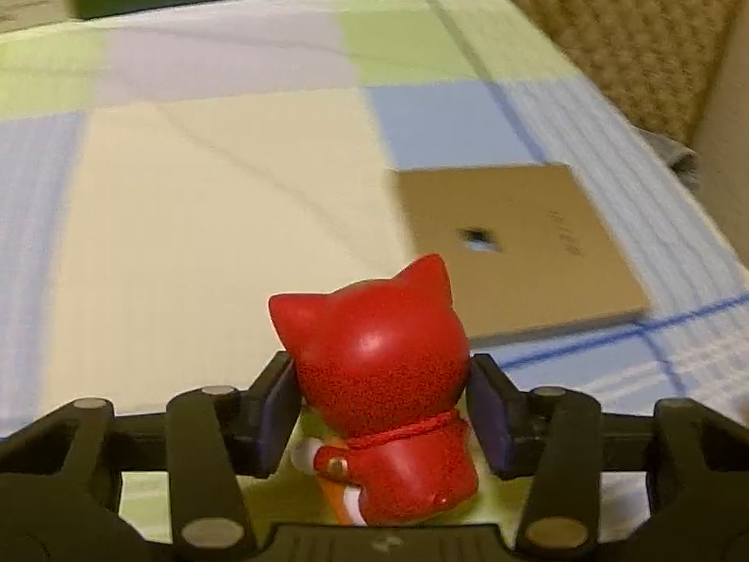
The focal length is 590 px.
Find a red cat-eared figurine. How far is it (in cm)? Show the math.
Position in the image: (380, 354)
Edges: (316, 411), (465, 378)
Size in the image = sqrt((465 - 316)^2 + (411 - 378)^2) = 153 px
True size ≈ 3.6 cm
Depth = focal length * true size / size in the image = 590 * 3.6 / 153 = 13.9 cm
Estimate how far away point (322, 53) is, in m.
0.328
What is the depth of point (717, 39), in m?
0.647
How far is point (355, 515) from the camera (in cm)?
13.2
